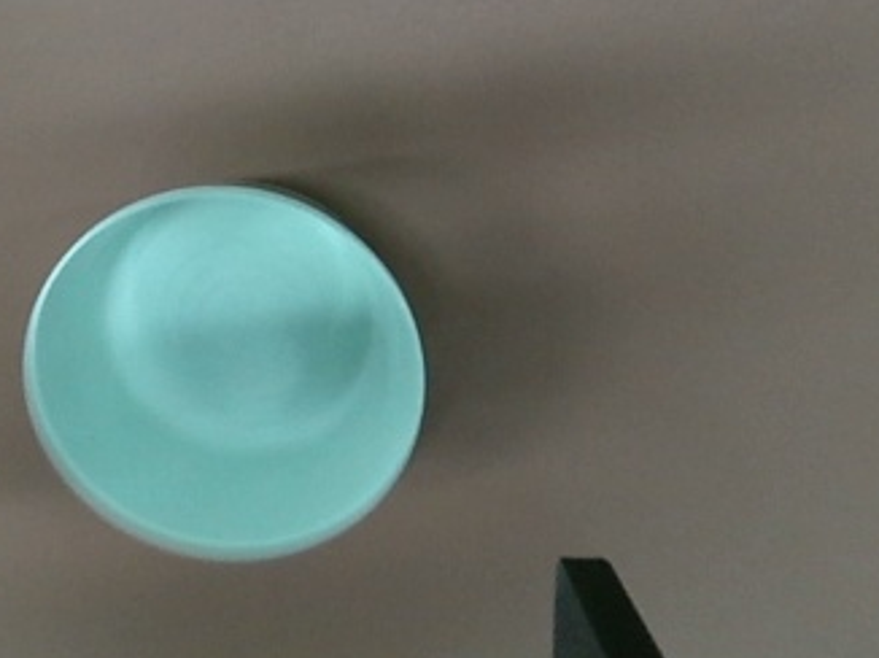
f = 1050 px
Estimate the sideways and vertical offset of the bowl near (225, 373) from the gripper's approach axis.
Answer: left 0.9 inches, down 0.9 inches
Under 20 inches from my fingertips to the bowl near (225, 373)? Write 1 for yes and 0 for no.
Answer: 1
